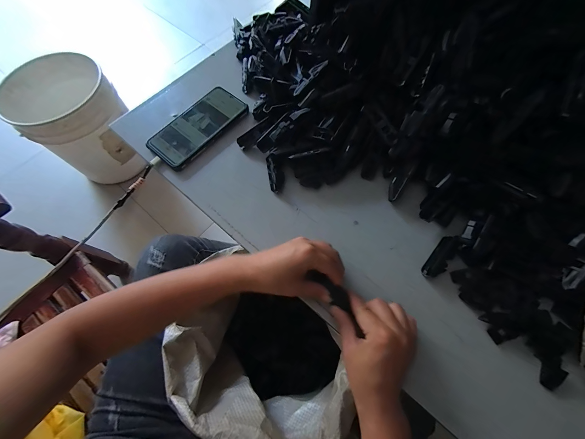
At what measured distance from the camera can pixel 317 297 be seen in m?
0.320

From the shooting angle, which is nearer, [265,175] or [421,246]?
[421,246]

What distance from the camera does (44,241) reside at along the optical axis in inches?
23.00

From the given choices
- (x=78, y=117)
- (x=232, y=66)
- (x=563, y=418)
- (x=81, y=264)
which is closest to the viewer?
(x=563, y=418)

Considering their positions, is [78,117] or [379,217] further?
[78,117]

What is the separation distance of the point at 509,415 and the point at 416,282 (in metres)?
0.170

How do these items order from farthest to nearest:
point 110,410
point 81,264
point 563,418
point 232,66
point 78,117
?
point 78,117 > point 81,264 > point 232,66 > point 110,410 > point 563,418

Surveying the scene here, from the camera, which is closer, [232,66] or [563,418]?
[563,418]

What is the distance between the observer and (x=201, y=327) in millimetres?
452

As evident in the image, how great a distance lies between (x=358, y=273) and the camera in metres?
0.363

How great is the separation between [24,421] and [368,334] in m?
0.298

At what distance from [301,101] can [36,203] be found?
147.4cm

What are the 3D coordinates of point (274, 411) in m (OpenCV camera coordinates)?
(-0.031, 0.332, 0.444)

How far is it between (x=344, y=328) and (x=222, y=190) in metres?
0.263

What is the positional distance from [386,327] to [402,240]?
14.5 centimetres

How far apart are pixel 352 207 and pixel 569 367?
317 mm

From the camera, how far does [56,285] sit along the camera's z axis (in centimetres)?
61.0

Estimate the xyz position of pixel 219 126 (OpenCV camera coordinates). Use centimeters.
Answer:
(-12.6, -15.9, 44.2)

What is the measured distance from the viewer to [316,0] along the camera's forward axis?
0.407m

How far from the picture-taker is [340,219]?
386 millimetres

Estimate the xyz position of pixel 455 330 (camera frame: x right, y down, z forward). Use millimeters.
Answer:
(206, 140, 325)

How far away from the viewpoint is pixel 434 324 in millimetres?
330

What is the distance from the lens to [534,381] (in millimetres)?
304
